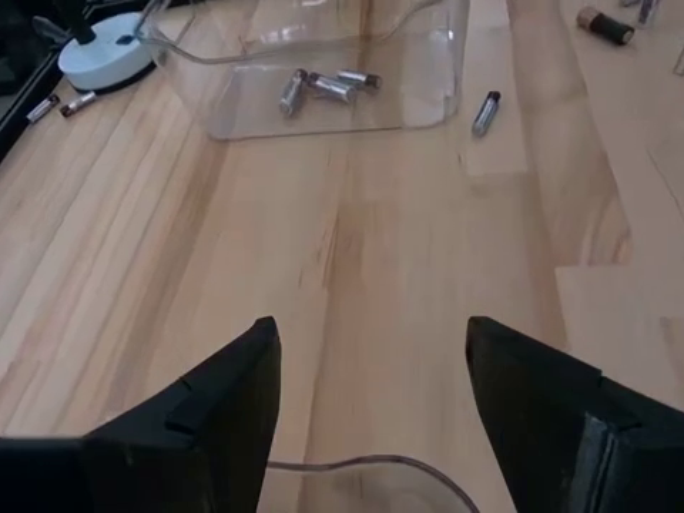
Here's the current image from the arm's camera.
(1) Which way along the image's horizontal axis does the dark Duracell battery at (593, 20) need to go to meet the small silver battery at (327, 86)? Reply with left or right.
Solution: left
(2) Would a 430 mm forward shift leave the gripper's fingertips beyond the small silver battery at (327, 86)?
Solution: yes
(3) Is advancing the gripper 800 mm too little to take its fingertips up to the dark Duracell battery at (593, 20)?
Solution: no
